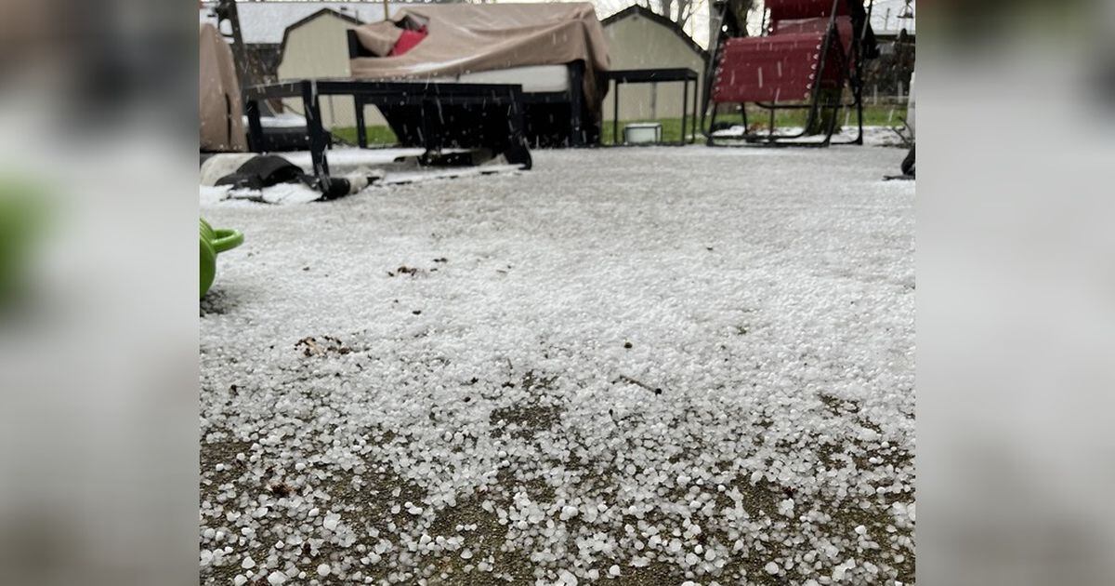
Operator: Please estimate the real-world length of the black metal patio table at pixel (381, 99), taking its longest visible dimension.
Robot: 1.08 m
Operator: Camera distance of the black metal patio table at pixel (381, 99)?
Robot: 3.28 m
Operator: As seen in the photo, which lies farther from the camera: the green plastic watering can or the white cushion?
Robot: the white cushion
